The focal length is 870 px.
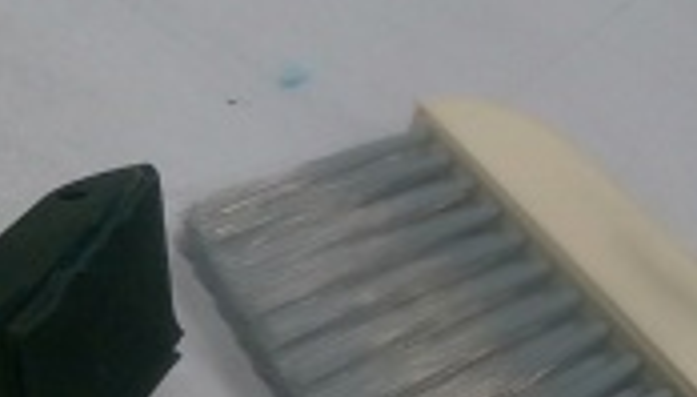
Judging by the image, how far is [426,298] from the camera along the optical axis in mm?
186

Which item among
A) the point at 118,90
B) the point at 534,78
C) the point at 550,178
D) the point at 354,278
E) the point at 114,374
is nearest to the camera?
the point at 114,374

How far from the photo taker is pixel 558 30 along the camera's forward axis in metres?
0.315

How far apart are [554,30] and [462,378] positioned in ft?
0.590

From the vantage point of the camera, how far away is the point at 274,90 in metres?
0.248

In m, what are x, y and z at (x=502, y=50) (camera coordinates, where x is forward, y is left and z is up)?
(0.294, -0.053, 0.051)

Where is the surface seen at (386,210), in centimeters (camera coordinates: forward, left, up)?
(20.1, -0.9, -0.3)

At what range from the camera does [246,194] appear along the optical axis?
0.649 ft

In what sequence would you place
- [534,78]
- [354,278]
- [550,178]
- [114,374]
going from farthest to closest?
[534,78]
[550,178]
[354,278]
[114,374]

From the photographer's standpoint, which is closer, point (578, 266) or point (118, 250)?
point (118, 250)

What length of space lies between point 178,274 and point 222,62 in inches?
3.20

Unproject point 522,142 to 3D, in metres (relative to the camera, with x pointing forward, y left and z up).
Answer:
(0.218, -0.044, 0.014)

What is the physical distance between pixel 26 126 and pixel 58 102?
0.47 inches

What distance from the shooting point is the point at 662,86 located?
305mm

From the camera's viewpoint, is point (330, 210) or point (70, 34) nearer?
point (330, 210)

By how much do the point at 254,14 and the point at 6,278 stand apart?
0.208 metres

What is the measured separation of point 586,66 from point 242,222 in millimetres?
161

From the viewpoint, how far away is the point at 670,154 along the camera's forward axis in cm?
27.3

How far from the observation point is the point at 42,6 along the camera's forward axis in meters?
0.251

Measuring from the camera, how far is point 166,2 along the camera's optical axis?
0.875 ft

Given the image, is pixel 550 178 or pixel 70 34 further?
pixel 70 34

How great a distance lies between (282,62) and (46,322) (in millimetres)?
193

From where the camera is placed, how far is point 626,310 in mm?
181
